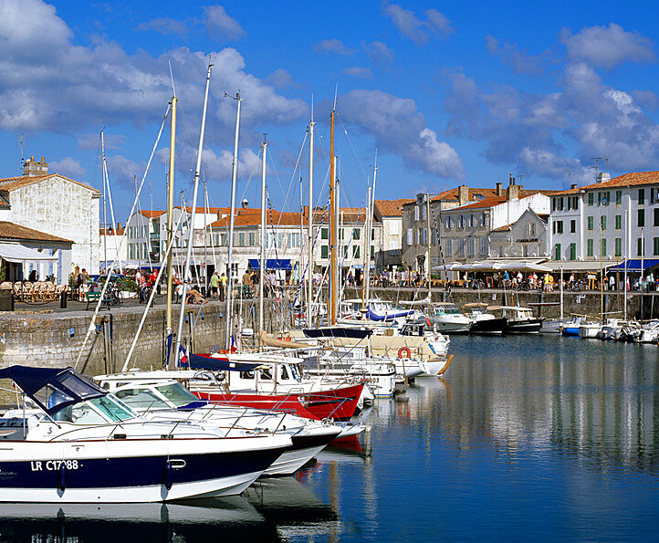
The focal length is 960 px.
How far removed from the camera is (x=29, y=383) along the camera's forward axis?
22050mm

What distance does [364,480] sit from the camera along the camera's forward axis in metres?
25.2

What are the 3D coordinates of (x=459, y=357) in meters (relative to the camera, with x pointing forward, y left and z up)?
(57.94, -7.77, -5.12)

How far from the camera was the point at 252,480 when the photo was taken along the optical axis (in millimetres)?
21905

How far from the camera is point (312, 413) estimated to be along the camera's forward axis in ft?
99.6

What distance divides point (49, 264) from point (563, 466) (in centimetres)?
4243

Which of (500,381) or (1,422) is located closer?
(1,422)

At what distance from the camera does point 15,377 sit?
22.3 m

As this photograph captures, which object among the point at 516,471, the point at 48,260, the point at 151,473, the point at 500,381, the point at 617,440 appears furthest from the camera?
the point at 48,260

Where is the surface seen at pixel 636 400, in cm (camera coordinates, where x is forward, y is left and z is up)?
(4104, -1291, -540)

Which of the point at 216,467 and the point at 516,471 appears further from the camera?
the point at 516,471

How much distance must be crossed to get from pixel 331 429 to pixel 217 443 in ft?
11.1

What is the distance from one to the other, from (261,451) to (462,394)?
21.1 m

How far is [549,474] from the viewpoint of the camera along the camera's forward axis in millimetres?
26366

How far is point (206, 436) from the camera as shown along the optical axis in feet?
70.7

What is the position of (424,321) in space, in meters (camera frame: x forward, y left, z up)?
(68.23, -6.72, -3.53)

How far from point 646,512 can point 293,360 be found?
44.3ft

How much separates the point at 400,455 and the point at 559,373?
78.7 ft

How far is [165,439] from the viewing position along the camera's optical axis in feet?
69.6

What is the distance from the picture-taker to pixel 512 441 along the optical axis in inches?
1220

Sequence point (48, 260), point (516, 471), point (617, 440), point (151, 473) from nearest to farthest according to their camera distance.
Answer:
1. point (151, 473)
2. point (516, 471)
3. point (617, 440)
4. point (48, 260)

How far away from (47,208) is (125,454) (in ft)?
166

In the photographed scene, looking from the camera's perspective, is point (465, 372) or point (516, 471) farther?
point (465, 372)
